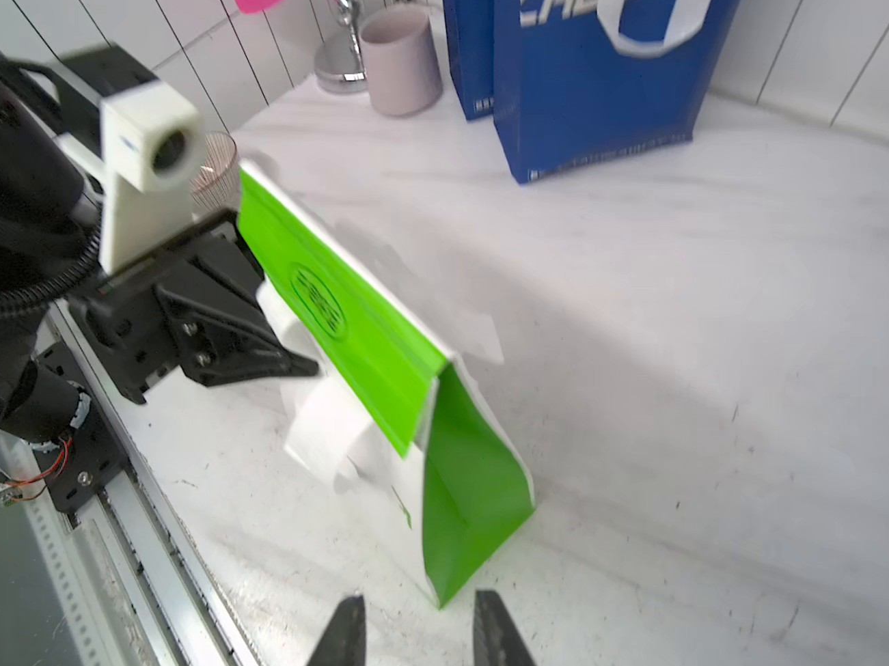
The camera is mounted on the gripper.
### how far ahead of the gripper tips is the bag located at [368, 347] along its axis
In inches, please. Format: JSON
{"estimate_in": 2.4}

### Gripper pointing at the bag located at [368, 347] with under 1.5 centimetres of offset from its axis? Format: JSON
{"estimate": false}

